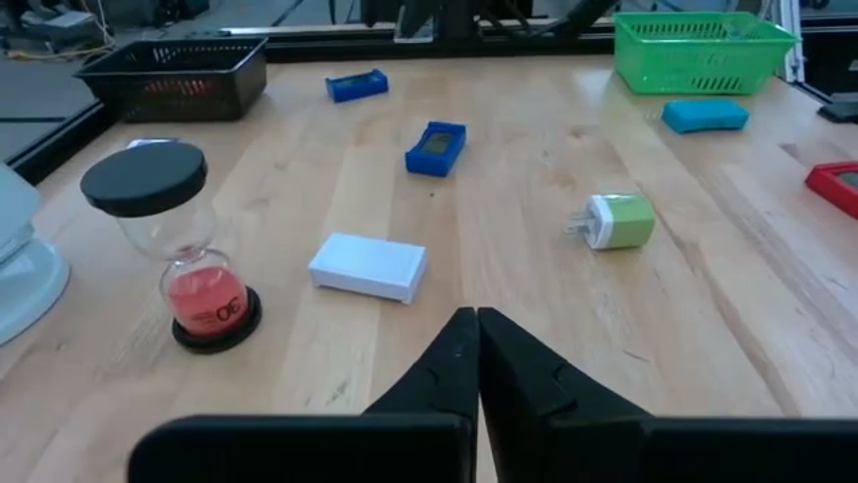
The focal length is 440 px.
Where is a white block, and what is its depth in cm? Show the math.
Pixel: (369, 266)
Endpoints: (316, 255), (421, 276)
Apparent size = √((421 − 316)² + (276 − 255)²) = 107 px
Real size ≈ 6.3 cm
Depth = focal length × real size ÷ apparent size = 440 × 6.3 ÷ 107 = 25.9 cm
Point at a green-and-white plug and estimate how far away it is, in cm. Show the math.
Pixel: (616, 222)
Endpoints: (571, 222), (653, 222)
Apparent size = 653 − 571 = 82 px
Real size ≈ 5.1 cm
Depth = focal length × real size ÷ apparent size = 440 × 5.1 ÷ 82 = 27.4 cm
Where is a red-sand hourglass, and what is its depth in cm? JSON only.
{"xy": [189, 242], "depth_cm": 19.4}
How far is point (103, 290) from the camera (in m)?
0.261
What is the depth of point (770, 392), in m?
0.198
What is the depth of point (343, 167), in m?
0.361
